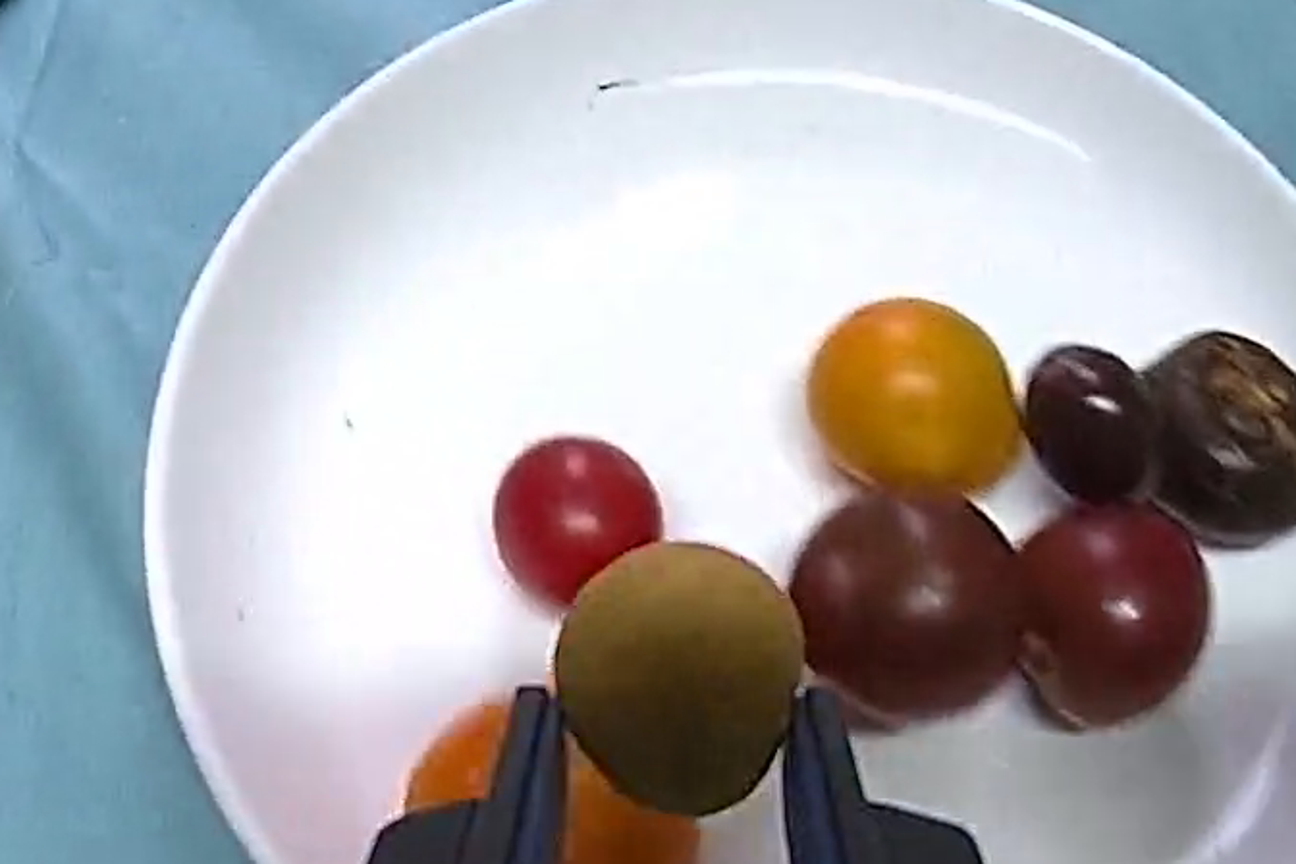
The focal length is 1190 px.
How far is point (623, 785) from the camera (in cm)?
11.7
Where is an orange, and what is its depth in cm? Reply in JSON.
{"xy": [631, 861], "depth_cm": 16.6}
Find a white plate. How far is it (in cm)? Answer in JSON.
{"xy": [610, 207], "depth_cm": 26.8}
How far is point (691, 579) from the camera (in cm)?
11.6
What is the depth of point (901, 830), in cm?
9.4
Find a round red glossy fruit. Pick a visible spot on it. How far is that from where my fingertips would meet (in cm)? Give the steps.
Where the fingertips would meet: pixel (667, 727), depth ≈ 13.1 cm
Round red glossy fruit: pixel (577, 504), depth ≈ 20.2 cm
Forward = object depth − fingertip depth = 20.2 − 13.1 = 7.1 cm
Right of the fingertips ≈ -1.5 cm
Down from the fingertips ≈ -2.0 cm
Straight-line distance = √(forward² + right² + down²) = √(7.1² + (-1.5)² + (-2.0)²) = 7.5 cm
